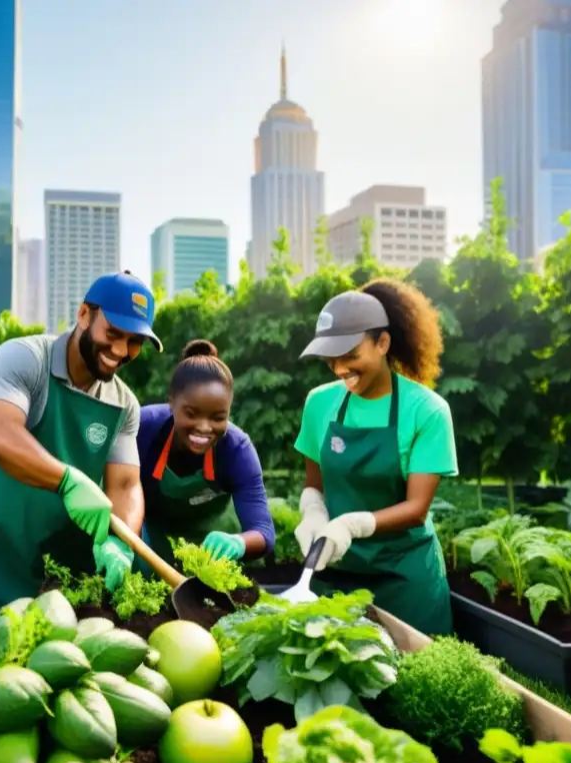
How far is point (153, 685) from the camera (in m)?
1.492
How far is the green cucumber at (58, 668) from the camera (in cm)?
130.2
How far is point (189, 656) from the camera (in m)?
1.651
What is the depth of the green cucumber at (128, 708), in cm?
134.9
